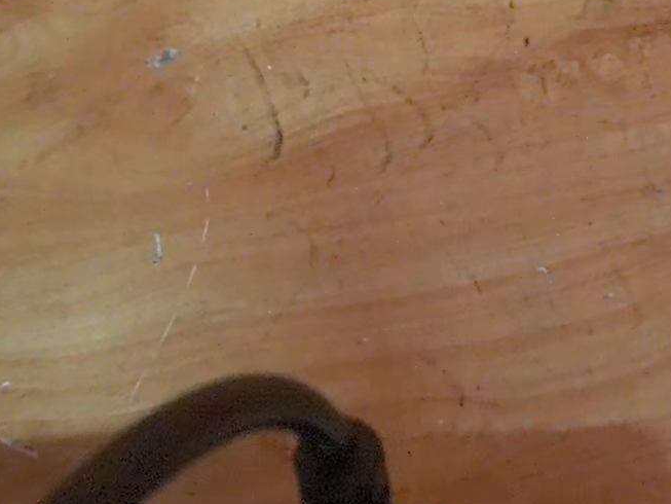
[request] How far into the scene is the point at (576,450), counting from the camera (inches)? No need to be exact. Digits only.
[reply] 6
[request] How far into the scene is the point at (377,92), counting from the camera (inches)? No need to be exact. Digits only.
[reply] 6
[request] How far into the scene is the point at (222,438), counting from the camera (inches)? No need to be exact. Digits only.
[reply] 3
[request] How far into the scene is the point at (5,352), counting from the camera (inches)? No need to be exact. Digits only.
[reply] 6
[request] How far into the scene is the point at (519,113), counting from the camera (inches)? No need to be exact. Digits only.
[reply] 6
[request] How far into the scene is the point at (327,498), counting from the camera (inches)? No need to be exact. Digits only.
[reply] 3
